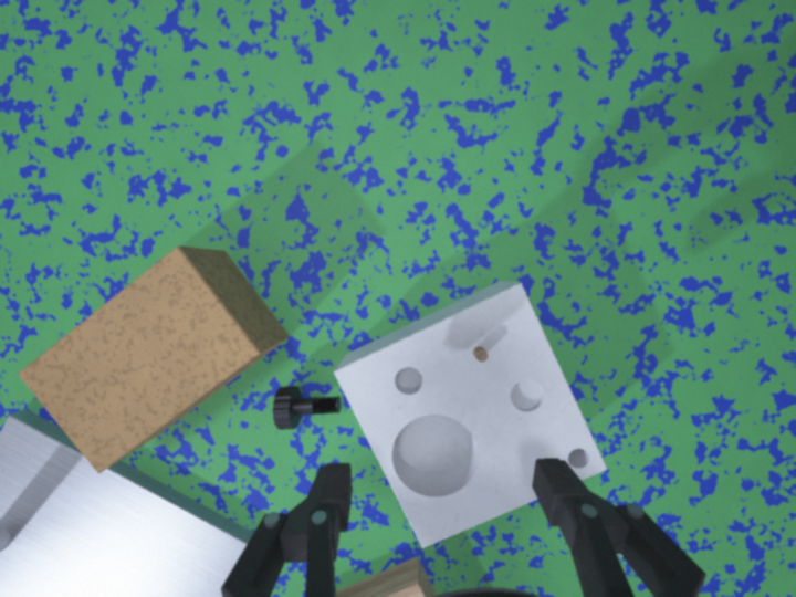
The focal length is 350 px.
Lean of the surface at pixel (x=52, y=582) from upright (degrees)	90 degrees
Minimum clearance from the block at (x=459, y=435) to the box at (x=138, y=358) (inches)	1.4 inches
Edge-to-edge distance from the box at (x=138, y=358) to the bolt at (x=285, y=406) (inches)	0.8 inches
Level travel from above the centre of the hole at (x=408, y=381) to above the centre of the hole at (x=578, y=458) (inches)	3.6 inches
